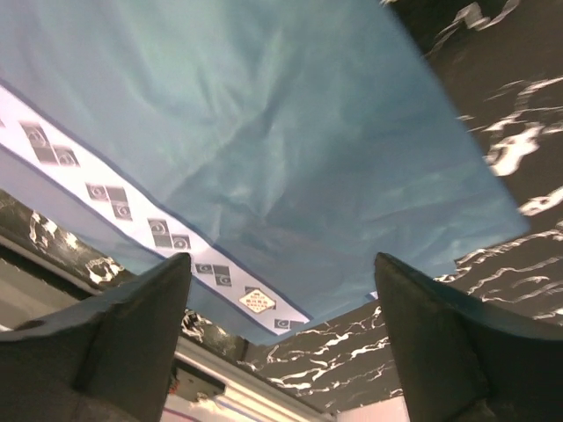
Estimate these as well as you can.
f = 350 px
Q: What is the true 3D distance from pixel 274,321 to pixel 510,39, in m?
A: 0.299
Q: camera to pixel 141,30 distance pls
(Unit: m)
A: 0.191
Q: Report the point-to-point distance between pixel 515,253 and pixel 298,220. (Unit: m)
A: 0.178
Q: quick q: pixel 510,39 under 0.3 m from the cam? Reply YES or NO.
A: YES.
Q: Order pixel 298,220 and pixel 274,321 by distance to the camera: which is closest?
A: pixel 298,220
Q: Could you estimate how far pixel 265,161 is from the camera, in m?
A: 0.239
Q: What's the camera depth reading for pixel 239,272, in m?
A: 0.312
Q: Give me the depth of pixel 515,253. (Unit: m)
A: 0.276
